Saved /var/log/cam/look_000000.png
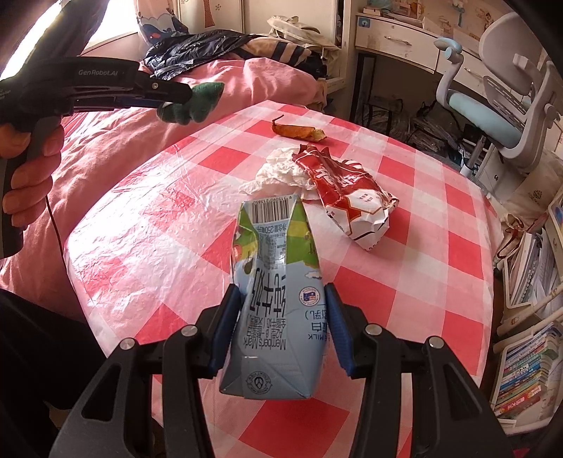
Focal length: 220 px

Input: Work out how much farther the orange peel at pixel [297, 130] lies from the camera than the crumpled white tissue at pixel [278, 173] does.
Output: 3.0 inches.
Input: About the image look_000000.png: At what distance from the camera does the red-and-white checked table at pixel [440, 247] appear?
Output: 7.5 inches.
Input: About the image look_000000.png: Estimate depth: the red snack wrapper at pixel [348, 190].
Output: 7.9 inches.
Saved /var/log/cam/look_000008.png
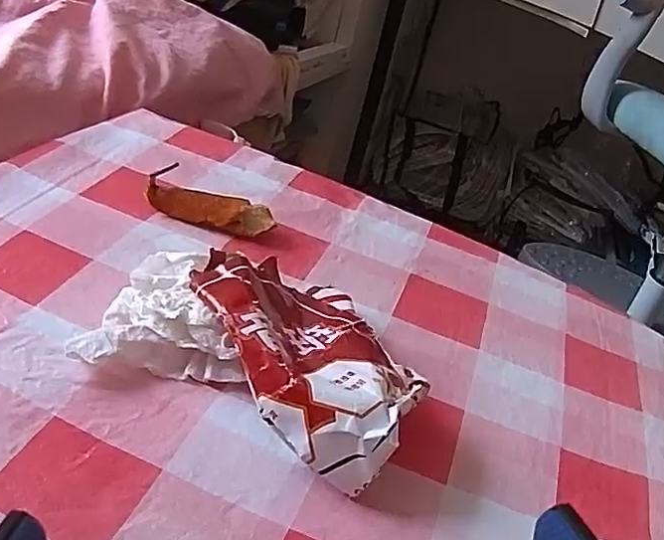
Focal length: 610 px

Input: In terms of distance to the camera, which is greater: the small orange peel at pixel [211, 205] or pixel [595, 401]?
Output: The small orange peel at pixel [211, 205].
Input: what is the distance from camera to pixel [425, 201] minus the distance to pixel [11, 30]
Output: 37.4 inches.
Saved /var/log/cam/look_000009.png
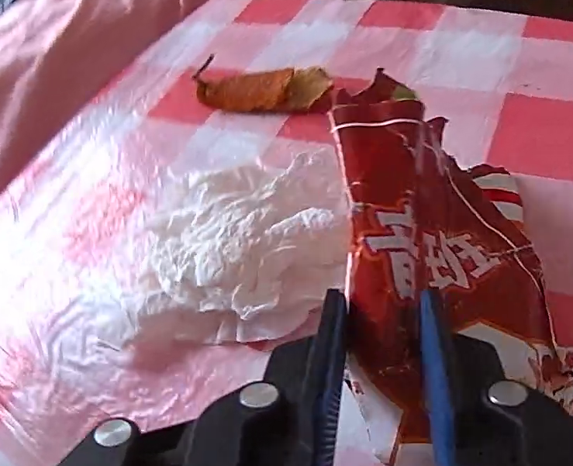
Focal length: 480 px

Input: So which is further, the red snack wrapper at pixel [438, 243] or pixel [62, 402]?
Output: Pixel [62, 402].
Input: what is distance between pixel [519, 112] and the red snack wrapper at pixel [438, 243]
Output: 4.7 inches.
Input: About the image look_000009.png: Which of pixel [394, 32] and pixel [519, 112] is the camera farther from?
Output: Pixel [394, 32].
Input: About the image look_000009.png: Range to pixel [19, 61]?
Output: 14.1 inches.
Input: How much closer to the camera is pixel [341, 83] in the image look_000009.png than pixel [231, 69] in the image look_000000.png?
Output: 7.7 inches.
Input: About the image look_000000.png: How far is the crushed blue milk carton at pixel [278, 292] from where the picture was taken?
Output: 4.1 inches.
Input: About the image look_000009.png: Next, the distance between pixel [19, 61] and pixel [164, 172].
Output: 8.8 inches.
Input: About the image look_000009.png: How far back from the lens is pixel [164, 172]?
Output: 10.5 inches.
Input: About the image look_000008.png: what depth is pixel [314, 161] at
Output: 49.4 inches.
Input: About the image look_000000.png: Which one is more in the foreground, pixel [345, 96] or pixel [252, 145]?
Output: Pixel [252, 145].
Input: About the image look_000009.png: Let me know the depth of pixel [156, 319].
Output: 7.6 inches.
